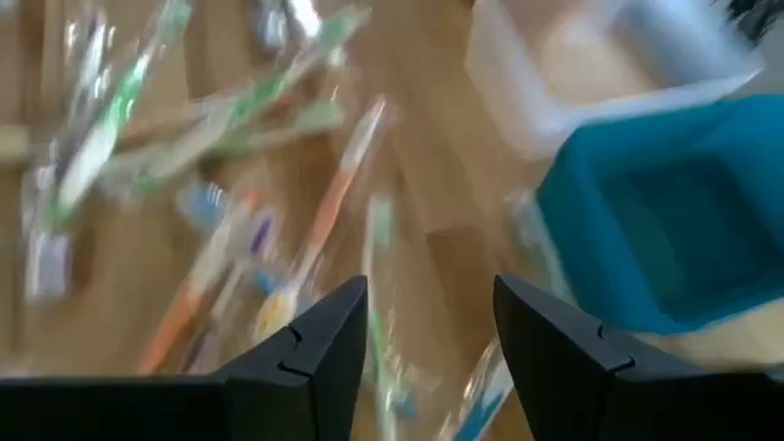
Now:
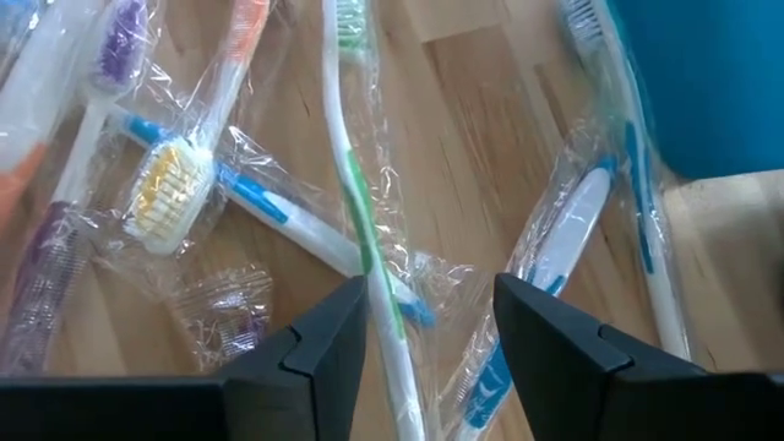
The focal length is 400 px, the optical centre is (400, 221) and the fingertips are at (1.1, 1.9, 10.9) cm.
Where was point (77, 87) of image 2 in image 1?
[232, 256]
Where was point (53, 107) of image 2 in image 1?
[215, 267]
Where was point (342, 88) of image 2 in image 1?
[373, 261]
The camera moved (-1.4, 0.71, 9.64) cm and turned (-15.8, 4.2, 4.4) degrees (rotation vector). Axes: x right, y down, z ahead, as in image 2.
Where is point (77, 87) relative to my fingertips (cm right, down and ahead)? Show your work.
In image 1: (232, 256)
Lens distortion: small
Corrected for the turn = (232, 256) rotated by (15.8, -4.2, -4.4) degrees = (193, 159)
Parallax in x = 193 - 77 = 116 px
Pixels from centre = 193 - 400 = -207 px
Depth = (focal length × move right - pixels from centre × move ahead) / parallax = (400 × (-1.4) - (-207) × 9.64) / 116 = (-560 - (-1995.48)) / 116 = 1435.48 / 116 = 12.4 cm
Right of the camera = (x - centre x) × depth / focal length = (77 - 400) × 12.4 / 400 = -10.0 cm
Down from the camera = (y - centre y) × depth / focal length = (87 - 221) × 12.4 / 400 = -4.2 cm
Offset = (right, down, depth) - fingertips = (-10.0, -4.2, 12.4) - (1.1, 1.9, 10.9) = (-11.1, -6.1, 1.5) cm
Between the fingers? no
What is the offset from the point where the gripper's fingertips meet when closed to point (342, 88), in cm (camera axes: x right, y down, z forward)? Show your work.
In image 1: (373, 261)
Lens distortion: small
Corrected for the turn = (373, 261) rotated by (15.8, -4.2, -4.4) degrees = (342, 153)
Parallax in y = 153 - 88 = 65 px
Pixels from centre = 153 - 221 = -68 px
Depth = (focal length × move down - pixels from centre × move ahead) / parallax = (400 × 0.71 - (-68) × 9.64) / 65 = (284 - (-655.52)) / 65 = 939.52 / 65 = 14.5 cm
Right of the camera = (x - centre x) × depth / focal length = (342 - 400) × 14.5 / 400 = -2.1 cm
Down from the camera = (y - centre y) × depth / focal length = (88 - 221) × 14.5 / 400 = -4.8 cm
Offset = (right, down, depth) - fingertips = (-2.1, -4.8, 14.5) - (1.1, 1.9, 10.9) = (-3.2, -6.7, 3.6) cm
Between the fingers? no
